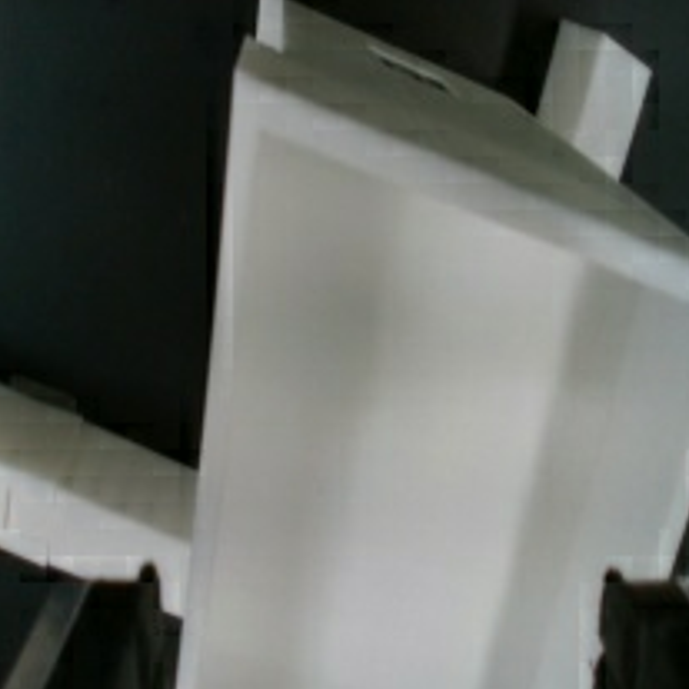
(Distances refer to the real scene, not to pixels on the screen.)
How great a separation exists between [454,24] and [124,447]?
0.17 metres

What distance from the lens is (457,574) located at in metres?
0.14

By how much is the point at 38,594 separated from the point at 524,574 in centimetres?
20.8

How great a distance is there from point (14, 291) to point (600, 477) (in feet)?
0.68

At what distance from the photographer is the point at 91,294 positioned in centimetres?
20.9

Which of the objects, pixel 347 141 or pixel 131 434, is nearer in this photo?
pixel 347 141

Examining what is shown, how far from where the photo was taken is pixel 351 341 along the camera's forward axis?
0.12 m

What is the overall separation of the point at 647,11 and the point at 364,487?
0.17 meters

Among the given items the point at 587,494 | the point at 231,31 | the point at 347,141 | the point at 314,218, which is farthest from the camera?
the point at 231,31

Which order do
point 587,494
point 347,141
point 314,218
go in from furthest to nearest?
point 587,494 → point 314,218 → point 347,141

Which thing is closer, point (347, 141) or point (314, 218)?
point (347, 141)

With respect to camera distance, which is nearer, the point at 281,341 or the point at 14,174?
the point at 281,341

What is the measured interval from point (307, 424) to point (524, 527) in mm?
58

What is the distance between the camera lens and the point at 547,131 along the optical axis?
0.18 meters

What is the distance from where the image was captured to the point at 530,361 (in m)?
0.12

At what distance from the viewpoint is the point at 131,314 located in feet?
0.70

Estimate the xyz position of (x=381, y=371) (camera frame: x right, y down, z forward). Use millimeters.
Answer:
(8, 3, 121)

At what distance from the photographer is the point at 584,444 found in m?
0.13

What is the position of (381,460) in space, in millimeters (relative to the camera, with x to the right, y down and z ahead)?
(9, 16, 127)

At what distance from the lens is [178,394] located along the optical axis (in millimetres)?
223

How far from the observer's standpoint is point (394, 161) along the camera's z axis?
0.09m

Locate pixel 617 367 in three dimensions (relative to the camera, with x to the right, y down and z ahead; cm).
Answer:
(6.4, 0.3, 12.3)
